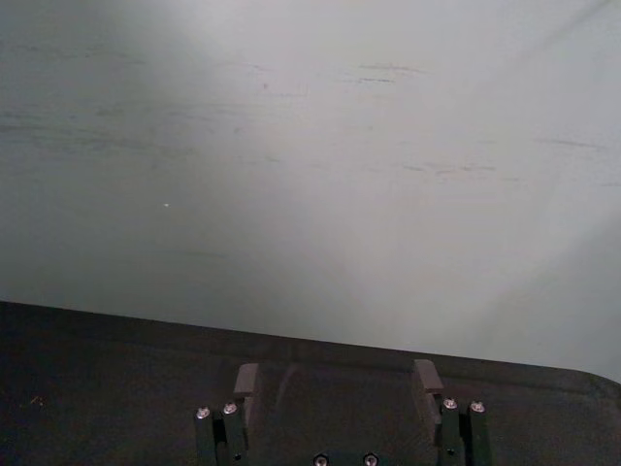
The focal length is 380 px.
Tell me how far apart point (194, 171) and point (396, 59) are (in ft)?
1.21

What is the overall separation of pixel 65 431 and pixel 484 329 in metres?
0.64

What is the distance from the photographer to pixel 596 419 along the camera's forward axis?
1.012 feet

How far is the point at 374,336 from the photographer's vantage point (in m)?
0.72

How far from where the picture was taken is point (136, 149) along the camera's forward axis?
2.130 ft

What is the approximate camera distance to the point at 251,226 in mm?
670

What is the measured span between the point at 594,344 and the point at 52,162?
1017mm

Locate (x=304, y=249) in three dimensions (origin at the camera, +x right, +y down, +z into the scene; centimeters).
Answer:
(-1.0, 2.7, 67.3)

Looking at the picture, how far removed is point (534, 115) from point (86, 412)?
0.65m

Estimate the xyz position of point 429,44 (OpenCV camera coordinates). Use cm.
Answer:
(17.1, -27.1, 54.3)

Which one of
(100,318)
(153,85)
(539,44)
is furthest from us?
(153,85)

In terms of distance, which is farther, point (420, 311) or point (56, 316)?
point (420, 311)

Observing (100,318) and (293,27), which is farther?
(293,27)

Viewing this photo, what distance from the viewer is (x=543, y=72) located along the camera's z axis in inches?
21.15

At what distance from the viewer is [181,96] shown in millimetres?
612

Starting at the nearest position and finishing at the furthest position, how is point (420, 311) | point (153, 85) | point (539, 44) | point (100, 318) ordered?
point (100, 318) < point (539, 44) < point (153, 85) < point (420, 311)

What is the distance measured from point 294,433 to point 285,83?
487 millimetres

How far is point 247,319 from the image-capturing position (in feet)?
2.42

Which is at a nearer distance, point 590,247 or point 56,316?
point 56,316

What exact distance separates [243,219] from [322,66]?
28.1 cm

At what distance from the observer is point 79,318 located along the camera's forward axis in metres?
0.39

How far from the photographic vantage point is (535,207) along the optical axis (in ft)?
1.98

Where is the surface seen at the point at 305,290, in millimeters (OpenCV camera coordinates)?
(-8, 104, 701)
